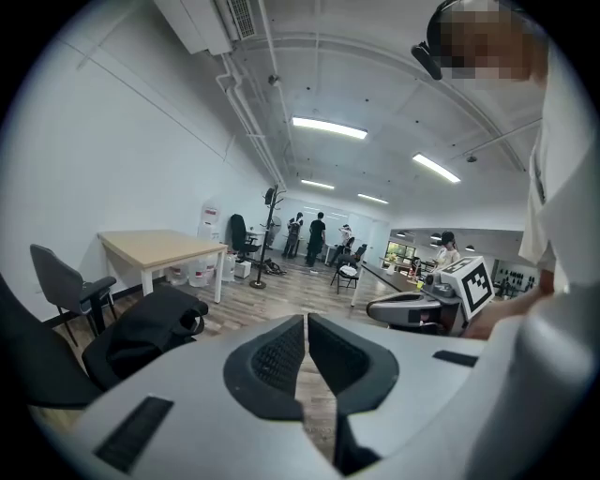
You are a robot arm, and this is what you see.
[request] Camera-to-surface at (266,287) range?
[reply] approximately 2.42 m
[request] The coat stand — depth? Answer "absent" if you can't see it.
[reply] approximately 2.35 m
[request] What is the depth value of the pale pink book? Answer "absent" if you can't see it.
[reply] absent
